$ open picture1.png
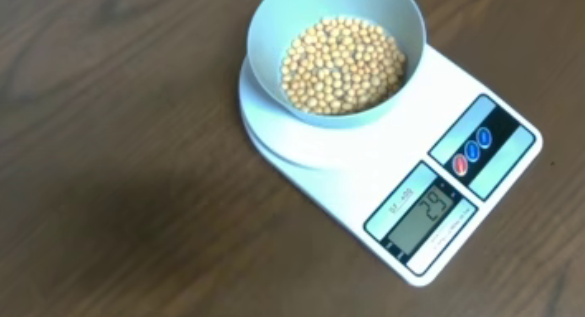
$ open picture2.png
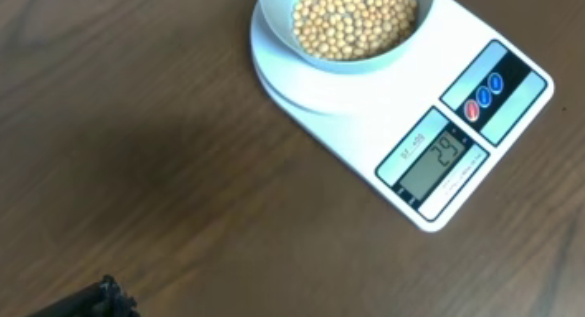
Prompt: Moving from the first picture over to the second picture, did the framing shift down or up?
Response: Down

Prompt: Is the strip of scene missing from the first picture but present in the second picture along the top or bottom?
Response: Bottom

